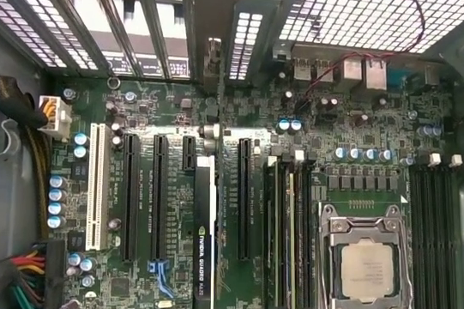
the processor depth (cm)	26
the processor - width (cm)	4
